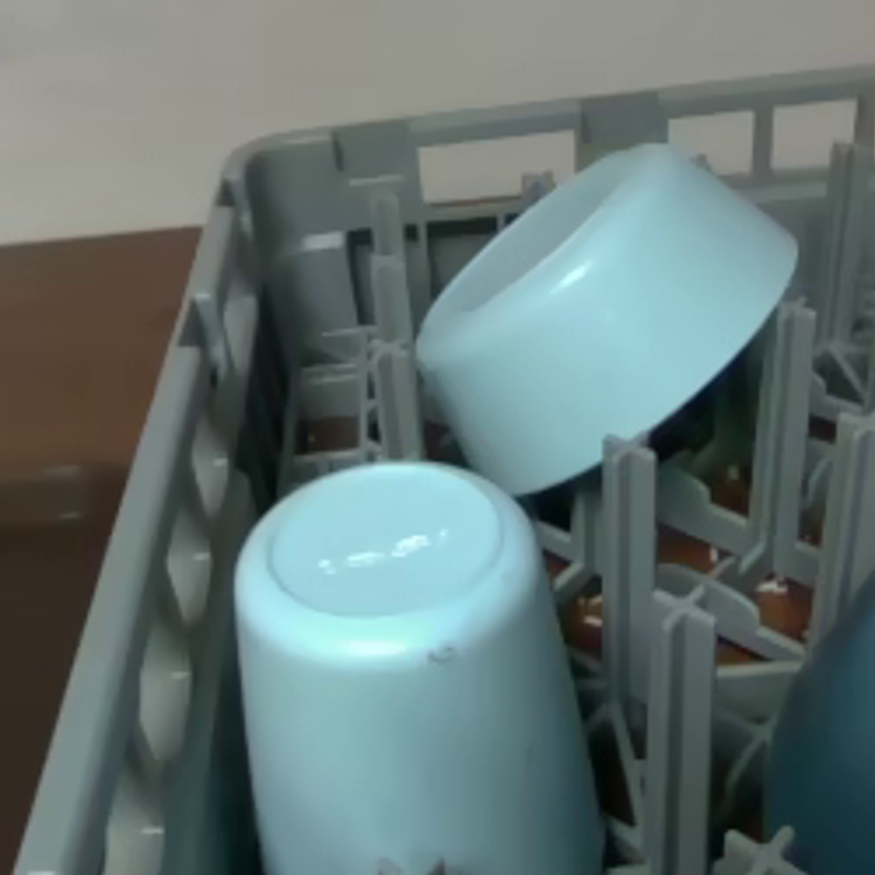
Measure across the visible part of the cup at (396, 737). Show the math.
True span ≈ 6.4 cm
Endpoints: (250, 767), (577, 702)
Apparent span = √((577 − 250)² + (767 − 702)²) = 333 px
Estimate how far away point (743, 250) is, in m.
0.300
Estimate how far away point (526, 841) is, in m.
0.214
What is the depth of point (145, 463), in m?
0.257
